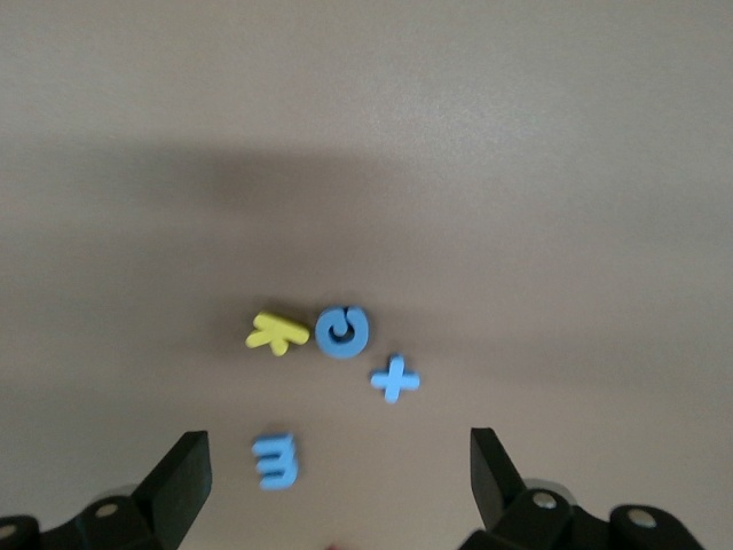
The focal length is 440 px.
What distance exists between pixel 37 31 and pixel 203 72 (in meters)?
0.085

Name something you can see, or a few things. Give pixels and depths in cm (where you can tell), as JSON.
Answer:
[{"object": "blue E-like letter", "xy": [277, 460], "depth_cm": 28.8}, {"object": "blue ring-shaped letter", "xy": [343, 330]}, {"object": "yellow letter", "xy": [277, 332], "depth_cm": 26.3}, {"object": "blue cross-shaped letter", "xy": [395, 380], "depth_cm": 27.4}]

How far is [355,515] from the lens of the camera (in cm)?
30.7

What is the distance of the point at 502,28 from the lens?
226mm

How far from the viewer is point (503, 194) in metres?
0.249

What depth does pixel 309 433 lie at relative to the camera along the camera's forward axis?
290 millimetres

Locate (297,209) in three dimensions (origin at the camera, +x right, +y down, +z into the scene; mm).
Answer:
(-41, -38, 251)

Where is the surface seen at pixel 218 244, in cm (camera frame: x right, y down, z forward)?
(-8.7, -1.9, 25.6)

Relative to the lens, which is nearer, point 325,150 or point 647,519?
point 647,519

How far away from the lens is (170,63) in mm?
230

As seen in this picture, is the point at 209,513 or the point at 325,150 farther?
the point at 209,513

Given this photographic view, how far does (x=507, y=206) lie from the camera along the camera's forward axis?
0.251 meters

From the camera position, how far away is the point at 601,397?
0.283m

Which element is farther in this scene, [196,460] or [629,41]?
[629,41]

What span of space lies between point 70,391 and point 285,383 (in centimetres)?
13.9

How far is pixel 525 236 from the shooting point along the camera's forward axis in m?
0.255

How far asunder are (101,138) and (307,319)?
0.497 feet

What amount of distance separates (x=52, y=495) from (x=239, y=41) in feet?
1.049
